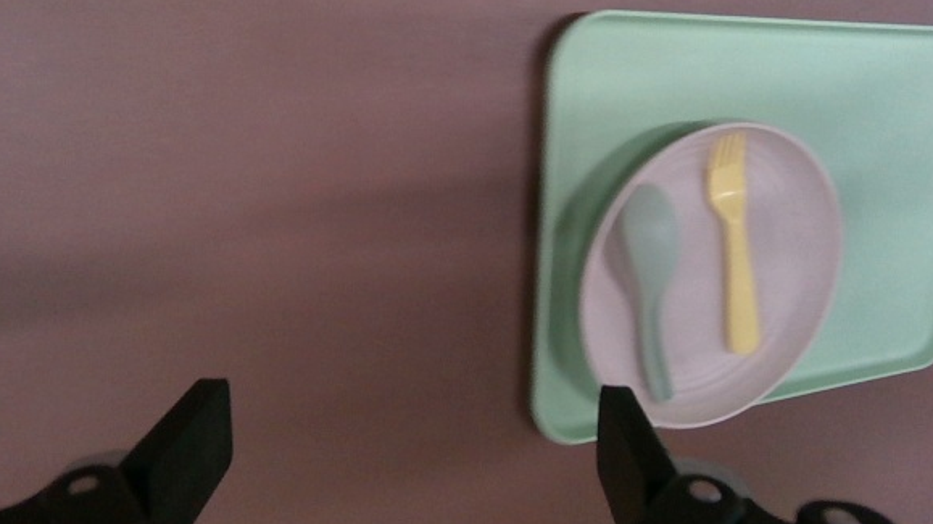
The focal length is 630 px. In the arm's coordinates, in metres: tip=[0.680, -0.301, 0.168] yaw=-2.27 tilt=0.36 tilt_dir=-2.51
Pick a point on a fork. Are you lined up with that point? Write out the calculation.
Fork: pixel (727, 173)
Spot straight below the gripper: (321, 253)
Offset right in the image ≈ 0.251 m
Offset up in the image ≈ 0.026 m
Image right, in the arm's axes = (cos(yaw), sin(yaw)) = (cos(-2.27), sin(-2.27)) = (-0.644, -0.765)
Image up, in the arm's axes = (-sin(yaw), cos(yaw)) = (0.765, -0.644)
Move = offset right × image right + offset up × image up = 0.251 × (-0.644, -0.765) + 0.026 × (0.765, -0.644) = (-0.142, -0.209) m
Goal = tip + move = (0.680, -0.301) + (-0.142, -0.209) = (0.538, -0.510) m
Length of the move = √((-0.142)² + (-0.209)²) = 0.253 m
Lined up (within 0.02 m)? 0.253 ≥ 0.02, so no
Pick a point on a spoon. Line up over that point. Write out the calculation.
Spoon: pixel (648, 213)
Spot straight below the gripper: (321, 253)
Offset right in the image ≈ 0.189 m
Offset up in the image ≈ 0.006 m
Image right, in the arm's axes = (cos(yaw), sin(yaw)) = (cos(-2.27), sin(-2.27)) = (-0.644, -0.765)
Image up, in the arm's axes = (-sin(yaw), cos(yaw)) = (0.765, -0.644)
Move = offset right × image right + offset up × image up = 0.189 × (-0.644, -0.765) + 0.006 × (0.765, -0.644) = (-0.117, -0.148) m
Goal = tip + move = (0.680, -0.301) + (-0.117, -0.148) = (0.563, -0.449) m
Length of the move = √((-0.117)² + (-0.148)²) = 0.189 m
Lined up before the move (within 0.02 m)? 0.189 ≥ 0.02, so no
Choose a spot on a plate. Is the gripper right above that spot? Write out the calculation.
Plate: pixel (795, 226)
Spot straight below the gripper: (321, 253)
Offset right in the image ≈ 0.315 m
Offset up in the image ≈ -0.016 m (measured parallel to the ground, though from here the point appears above the landing spot)
Image right, in the arm's axes = (cos(yaw), sin(yaw)) = (cos(-2.27), sin(-2.27)) = (-0.644, -0.765)
Image up, in the arm's axes = (-sin(yaw), cos(yaw)) = (0.765, -0.644)
Move = offset right × image right + offset up × image up = 0.315 × (-0.644, -0.765) + (-0.016) × (0.765, -0.644) = (-0.215, -0.231) m
Goal = tip + move = (0.680, -0.301) + (-0.215, -0.231) = (0.465, -0.532) m
Length of the move = √((-0.215)² + (-0.231)²) = 0.316 m
Lined up (within 0.02 m)? 0.316 ≥ 0.02, so no
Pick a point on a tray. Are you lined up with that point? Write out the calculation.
Tray: pixel (870, 95)
Spot straight below the gripper: (321, 253)
Offset right in the image ≈ 0.384 m
Offset up in the image ≈ 0.070 m
Image right, in the arm's axes = (cos(yaw), sin(yaw)) = (cos(-2.27), sin(-2.27)) = (-0.644, -0.765)
Image up, in the arm's axes = (-sin(yaw), cos(yaw)) = (0.765, -0.644)
Move = offset right × image right + offset up × image up = 0.384 × (-0.644, -0.765) + 0.070 × (0.765, -0.644) = (-0.194, -0.339) m
Goal = tip + move = (0.680, -0.301) + (-0.194, -0.339) = (0.486, -0.640) m
Length of the move = √((-0.194)² + (-0.339)²) = 0.391 m
Lined up (within 0.02 m)? 0.391 ≥ 0.02, so no
